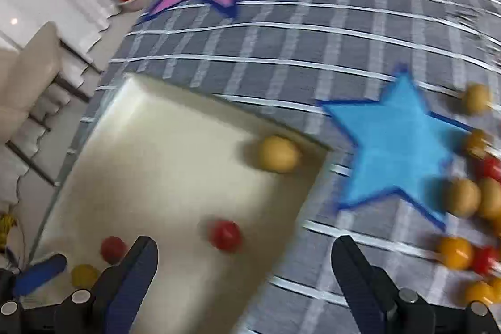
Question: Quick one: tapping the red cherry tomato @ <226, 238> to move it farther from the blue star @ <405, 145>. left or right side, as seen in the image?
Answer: Right.

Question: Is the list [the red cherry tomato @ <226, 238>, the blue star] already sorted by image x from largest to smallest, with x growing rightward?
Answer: No.

